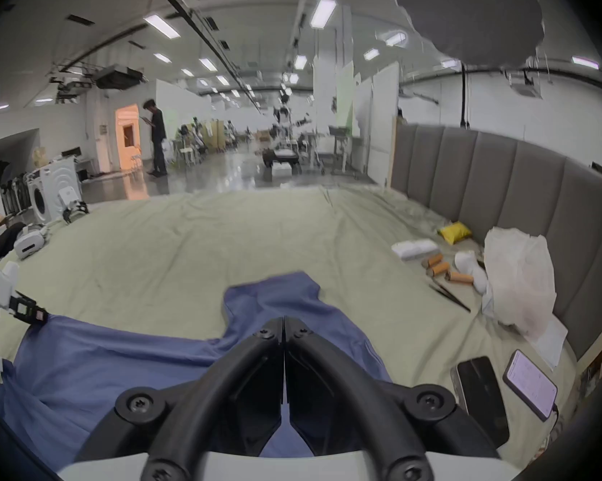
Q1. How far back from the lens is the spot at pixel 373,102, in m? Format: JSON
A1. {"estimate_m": 2.61}

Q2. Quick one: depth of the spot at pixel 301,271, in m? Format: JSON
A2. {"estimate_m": 0.40}

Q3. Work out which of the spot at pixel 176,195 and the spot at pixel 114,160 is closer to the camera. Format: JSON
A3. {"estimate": "spot at pixel 176,195"}

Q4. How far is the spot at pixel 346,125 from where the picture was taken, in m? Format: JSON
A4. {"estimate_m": 3.26}

